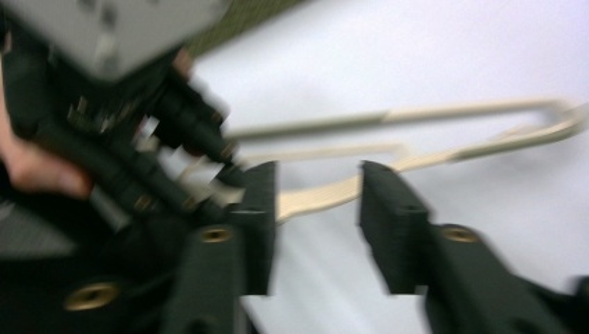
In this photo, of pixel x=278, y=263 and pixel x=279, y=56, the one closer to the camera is pixel x=278, y=263.
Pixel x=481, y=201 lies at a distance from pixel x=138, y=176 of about 205 millimeters.
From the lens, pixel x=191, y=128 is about 167 millimeters away.
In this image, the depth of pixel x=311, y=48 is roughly 331 millimeters.
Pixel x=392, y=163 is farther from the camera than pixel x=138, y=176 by 92 millimeters.
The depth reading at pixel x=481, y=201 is 199 millimeters.
